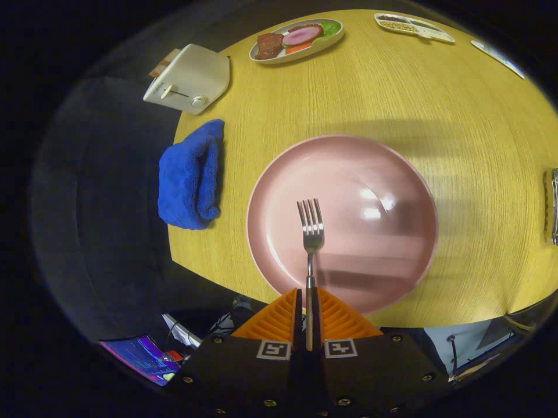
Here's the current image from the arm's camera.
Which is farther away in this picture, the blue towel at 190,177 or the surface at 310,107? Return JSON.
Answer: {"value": "blue towel at 190,177"}
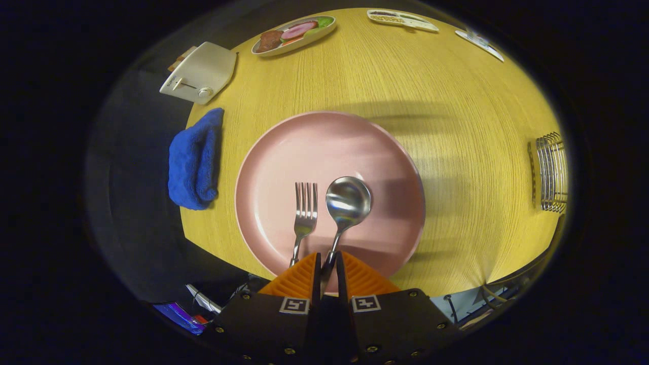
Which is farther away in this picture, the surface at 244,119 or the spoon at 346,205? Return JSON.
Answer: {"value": "surface at 244,119"}
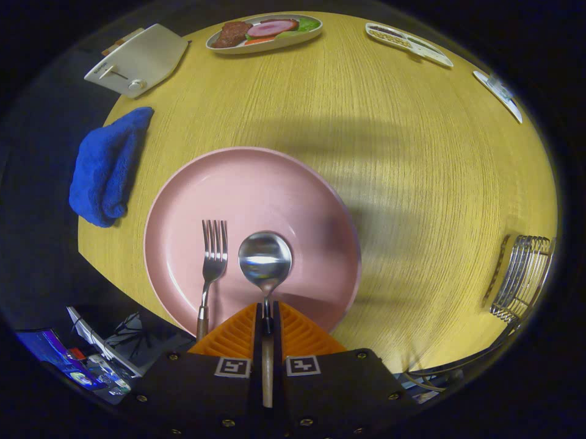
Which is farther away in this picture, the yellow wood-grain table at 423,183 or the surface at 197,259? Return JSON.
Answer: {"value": "surface at 197,259"}
